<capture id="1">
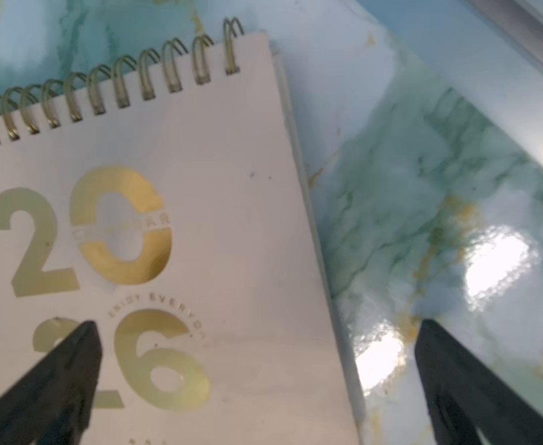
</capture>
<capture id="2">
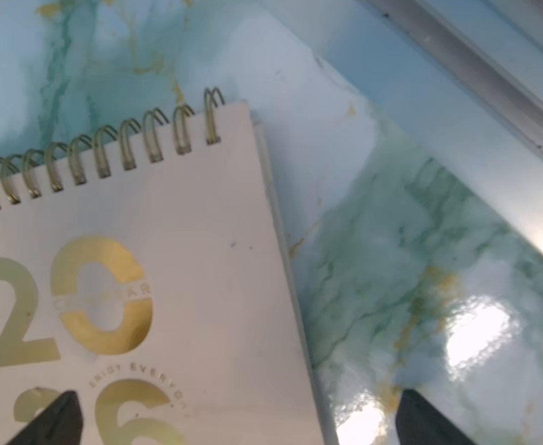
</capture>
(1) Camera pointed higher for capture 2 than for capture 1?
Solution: yes
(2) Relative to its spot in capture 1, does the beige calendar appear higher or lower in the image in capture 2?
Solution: lower
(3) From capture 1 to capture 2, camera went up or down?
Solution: up
